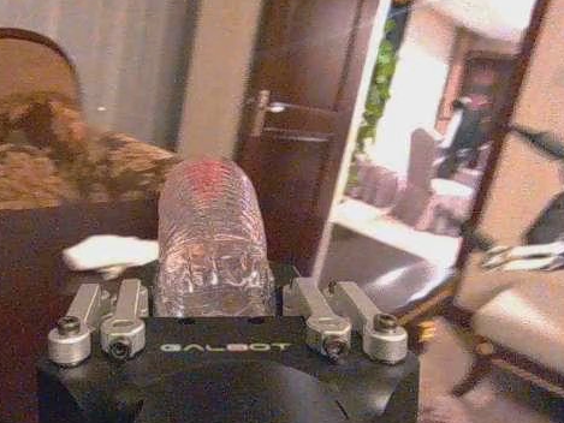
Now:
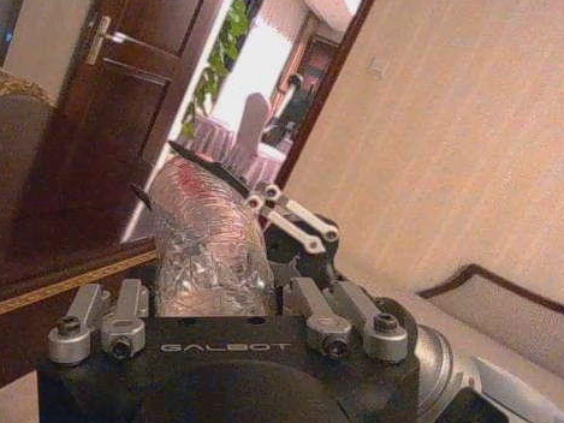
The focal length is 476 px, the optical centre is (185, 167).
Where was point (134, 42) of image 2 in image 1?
[291, 108]
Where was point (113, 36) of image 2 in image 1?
[272, 107]
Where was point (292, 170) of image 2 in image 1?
[486, 202]
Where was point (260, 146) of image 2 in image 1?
[434, 181]
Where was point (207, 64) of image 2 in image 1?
[364, 110]
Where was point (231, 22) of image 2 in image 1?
[380, 64]
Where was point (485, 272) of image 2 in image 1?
out of view
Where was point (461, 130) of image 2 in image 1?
out of view
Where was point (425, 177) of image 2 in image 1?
out of view
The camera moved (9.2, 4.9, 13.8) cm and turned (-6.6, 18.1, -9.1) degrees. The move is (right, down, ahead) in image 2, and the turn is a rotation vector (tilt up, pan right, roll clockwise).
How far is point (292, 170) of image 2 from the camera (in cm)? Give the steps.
In image 1: (486, 202)
Lens distortion: small
With the camera's turn undone = (486, 202) rotated by (6.6, -18.1, 9.1) degrees = (301, 176)
Parallax in x = 301 - 292 = 9 px, too small to triangulate
Estimated depth ≈ 262.6 cm
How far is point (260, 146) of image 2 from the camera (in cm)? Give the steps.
In image 1: (434, 181)
Lens distortion: small
With the camera's turn undone = (434, 181) rotated by (6.6, -18.1, 9.1) degrees = (265, 151)
Parallax in x = 265 - 260 = 5 px, too small to triangulate
Estimated depth ≈ 335.1 cm
